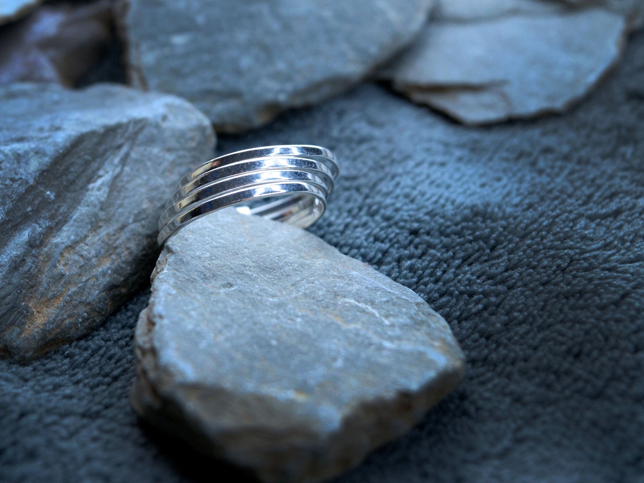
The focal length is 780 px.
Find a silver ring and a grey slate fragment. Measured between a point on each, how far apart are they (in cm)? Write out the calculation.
Silver ring: at (256, 187), depth ≈ 9.4 cm
Grey slate fragment: at (283, 350), depth ≈ 7.7 cm
Offset in the image plane ≈ 1.6 cm
Depth offset = 9.4 - 7.7 = 1.7 cm
Distance = sqrt(offset in the image plane^2 + depth offset^2) = sqrt(1.6^2 + 1.7^2) = 2.3 cm
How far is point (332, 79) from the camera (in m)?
0.121
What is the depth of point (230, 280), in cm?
8.6
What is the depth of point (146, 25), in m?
0.127
